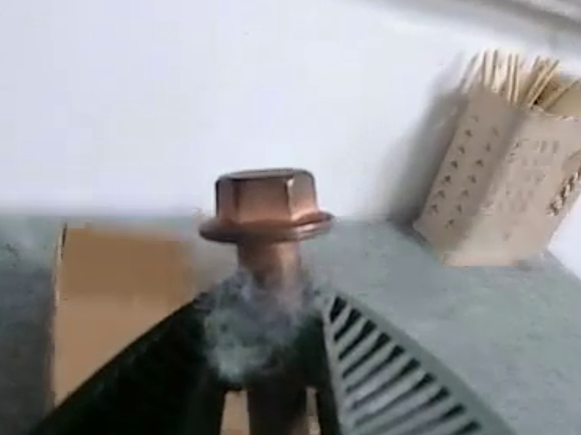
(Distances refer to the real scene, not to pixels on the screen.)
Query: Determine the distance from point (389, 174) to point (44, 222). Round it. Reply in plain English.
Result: The real-world distance between point (389, 174) and point (44, 222) is approximately 13 inches.
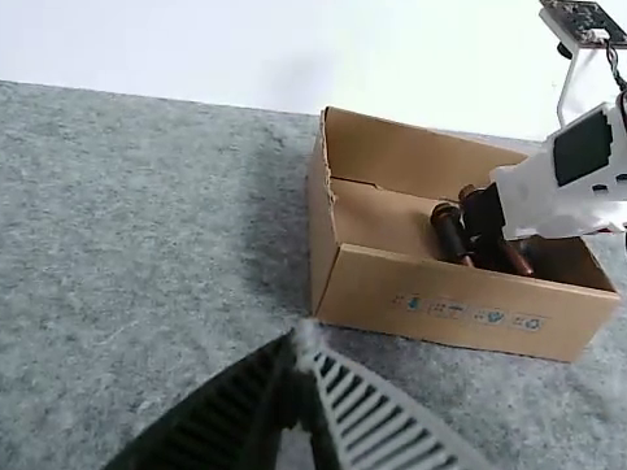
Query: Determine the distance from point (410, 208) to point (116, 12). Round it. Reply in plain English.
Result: The real-world distance between point (410, 208) and point (116, 12) is approximately 10 inches.
